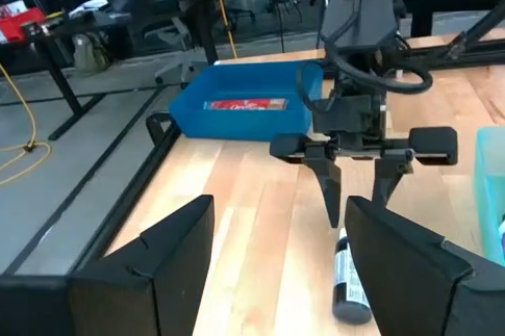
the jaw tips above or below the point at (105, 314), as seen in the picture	above
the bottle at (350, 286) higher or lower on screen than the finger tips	lower
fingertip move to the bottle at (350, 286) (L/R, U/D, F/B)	right by 85mm / down by 169mm / forward by 155mm
